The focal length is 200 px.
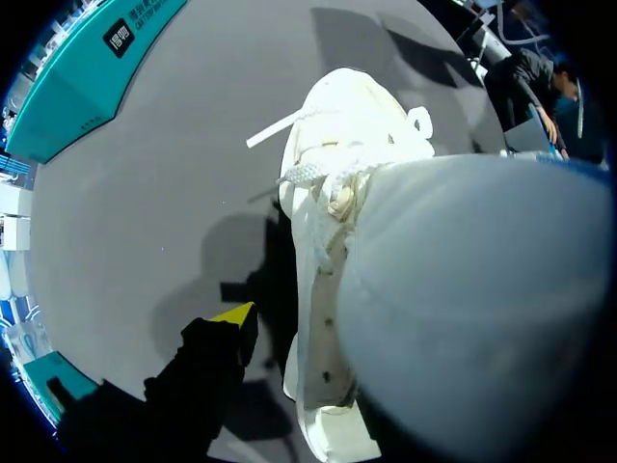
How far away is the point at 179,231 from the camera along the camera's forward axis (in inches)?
5.96

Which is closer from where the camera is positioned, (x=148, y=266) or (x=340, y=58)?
(x=148, y=266)

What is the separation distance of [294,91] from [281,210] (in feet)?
0.39

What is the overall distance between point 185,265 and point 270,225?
8.1 cm

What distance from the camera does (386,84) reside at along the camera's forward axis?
0.17m

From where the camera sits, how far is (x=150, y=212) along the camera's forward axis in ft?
0.49

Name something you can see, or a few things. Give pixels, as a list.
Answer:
- pale tongue [463, 290]

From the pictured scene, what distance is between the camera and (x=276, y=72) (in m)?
0.16

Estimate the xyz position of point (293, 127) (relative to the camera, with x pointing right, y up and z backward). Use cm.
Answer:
(-0.7, 8.8, -15.8)

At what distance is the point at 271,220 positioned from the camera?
0.518 ft

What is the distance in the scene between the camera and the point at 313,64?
16.6cm

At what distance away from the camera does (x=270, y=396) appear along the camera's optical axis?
5.95 inches

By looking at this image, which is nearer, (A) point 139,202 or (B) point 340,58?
(A) point 139,202

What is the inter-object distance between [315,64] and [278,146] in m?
0.12

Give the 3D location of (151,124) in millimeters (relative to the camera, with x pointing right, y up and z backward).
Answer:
(-160, 113, -151)

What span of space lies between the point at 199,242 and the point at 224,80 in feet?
0.55

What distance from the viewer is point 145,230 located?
0.486ft
